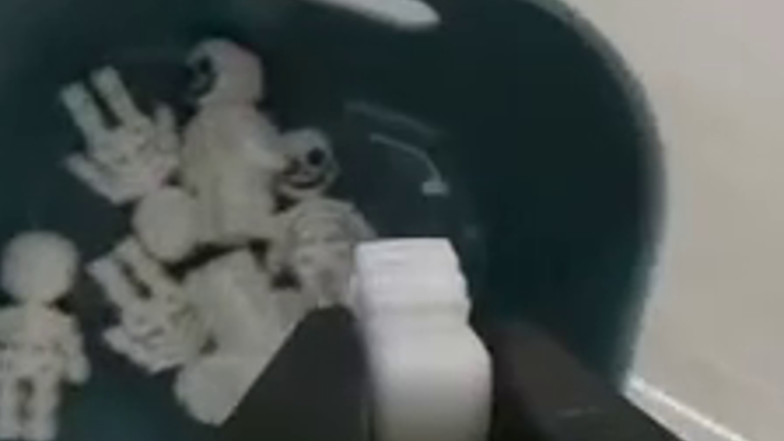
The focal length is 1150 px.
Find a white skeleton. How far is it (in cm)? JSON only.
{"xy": [159, 334], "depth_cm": 19.3}
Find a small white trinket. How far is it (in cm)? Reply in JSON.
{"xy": [26, 348], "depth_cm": 18.7}
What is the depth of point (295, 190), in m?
0.20
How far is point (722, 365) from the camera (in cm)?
21.7
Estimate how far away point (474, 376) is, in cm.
9.4
